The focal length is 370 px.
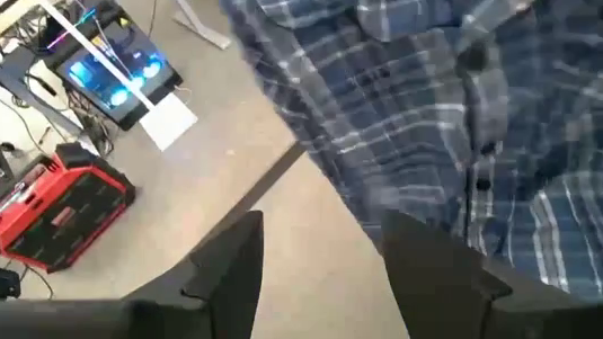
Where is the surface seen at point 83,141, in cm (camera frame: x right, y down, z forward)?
(-125.8, -16.3, 206.5)

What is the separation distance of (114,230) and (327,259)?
1.05 meters

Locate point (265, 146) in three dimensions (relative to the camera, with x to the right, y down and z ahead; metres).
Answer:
(-0.164, -0.101, 1.639)

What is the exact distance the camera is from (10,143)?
220.8cm

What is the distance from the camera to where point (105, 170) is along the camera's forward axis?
1.57 meters

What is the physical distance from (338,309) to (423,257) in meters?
1.18

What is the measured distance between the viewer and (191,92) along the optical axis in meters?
2.02

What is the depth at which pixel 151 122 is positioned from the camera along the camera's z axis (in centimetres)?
198.6

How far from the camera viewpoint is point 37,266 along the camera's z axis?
4.983 ft

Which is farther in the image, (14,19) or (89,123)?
(89,123)

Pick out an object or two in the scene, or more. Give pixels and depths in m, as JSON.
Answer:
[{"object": "red toolbox", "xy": [55, 202], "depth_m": 1.436}]

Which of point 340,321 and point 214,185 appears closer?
point 340,321

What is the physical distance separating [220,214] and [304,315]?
56.3 cm

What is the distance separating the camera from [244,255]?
0.252 feet

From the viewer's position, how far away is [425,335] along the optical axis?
8.1cm

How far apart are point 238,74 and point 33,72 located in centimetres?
106.2

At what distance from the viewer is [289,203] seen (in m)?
1.45
